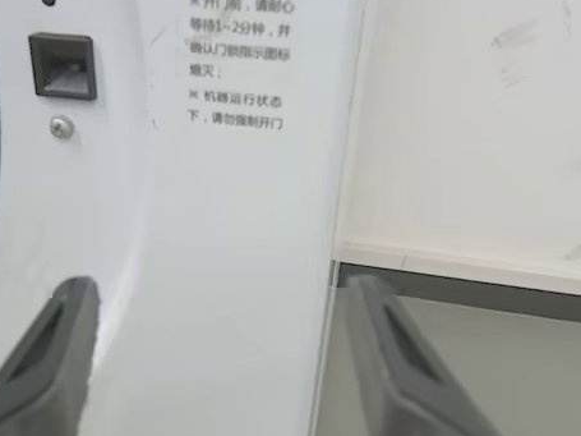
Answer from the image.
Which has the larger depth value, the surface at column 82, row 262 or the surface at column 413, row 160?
surface at column 413, row 160
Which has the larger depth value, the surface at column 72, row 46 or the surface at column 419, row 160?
surface at column 419, row 160
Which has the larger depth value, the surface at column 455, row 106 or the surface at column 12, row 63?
surface at column 455, row 106
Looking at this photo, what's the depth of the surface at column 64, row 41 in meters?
0.210
